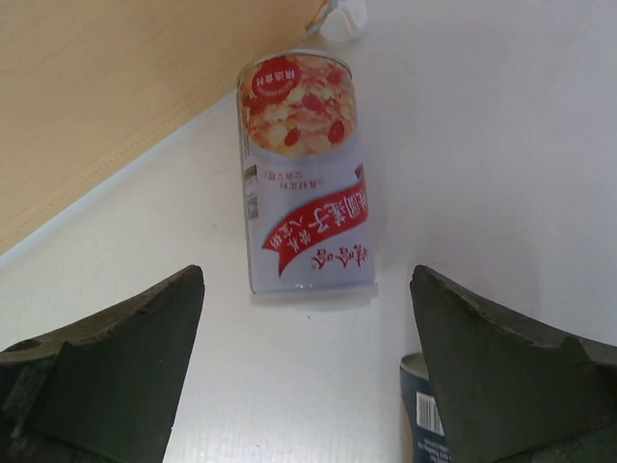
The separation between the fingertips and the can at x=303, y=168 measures 5.1 cm.
